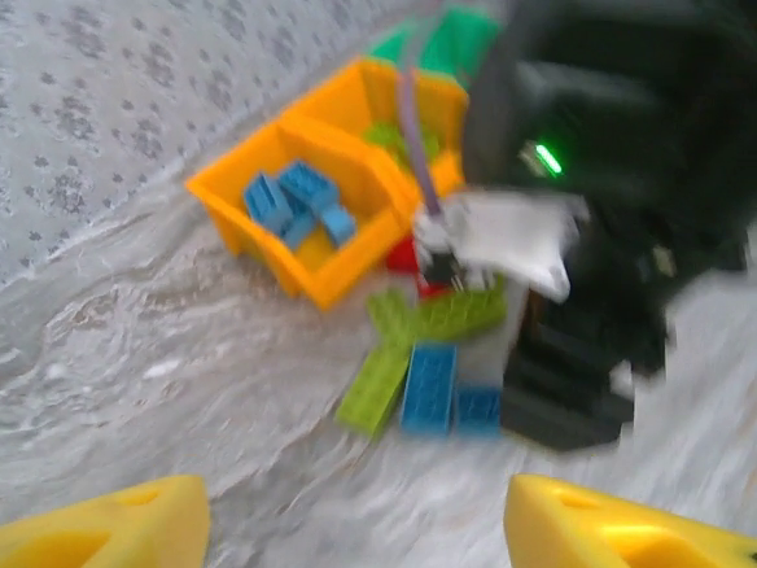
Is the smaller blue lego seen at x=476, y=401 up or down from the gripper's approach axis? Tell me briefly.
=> Move the gripper down.
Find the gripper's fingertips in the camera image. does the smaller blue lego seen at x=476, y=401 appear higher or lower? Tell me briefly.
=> In the camera image, the smaller blue lego seen at x=476, y=401 appears higher than the gripper's fingertips.
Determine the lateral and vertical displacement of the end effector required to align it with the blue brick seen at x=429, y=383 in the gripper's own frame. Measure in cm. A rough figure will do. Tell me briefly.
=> You'd move 5 cm to the right and 13 cm down.
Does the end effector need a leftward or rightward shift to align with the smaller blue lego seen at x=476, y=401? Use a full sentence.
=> In this image, the smaller blue lego seen at x=476, y=401 sits on the gripper's right.
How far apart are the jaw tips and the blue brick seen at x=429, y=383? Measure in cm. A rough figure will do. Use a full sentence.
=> Measured at the fingertips, my distance to the blue brick seen at x=429, y=383 is 27 cm.
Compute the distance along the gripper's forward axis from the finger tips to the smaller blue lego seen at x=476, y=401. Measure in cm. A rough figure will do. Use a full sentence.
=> Moving straight along its axis, the tool tip reaches the level of the smaller blue lego seen at x=476, y=401 after 22 cm.
